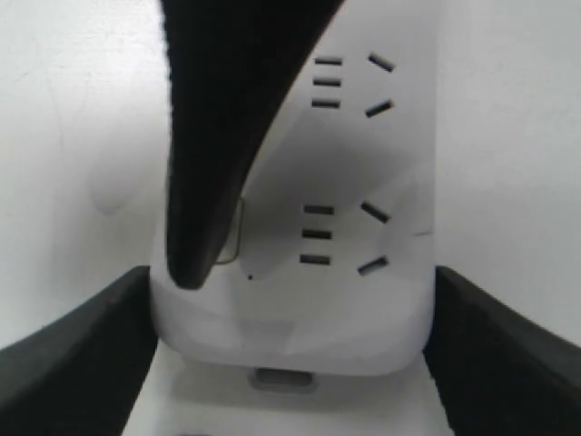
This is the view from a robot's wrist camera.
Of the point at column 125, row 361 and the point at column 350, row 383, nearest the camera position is the point at column 125, row 361.
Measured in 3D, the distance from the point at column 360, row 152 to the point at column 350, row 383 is 6.8 cm.
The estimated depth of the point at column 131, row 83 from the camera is 15.5 cm.
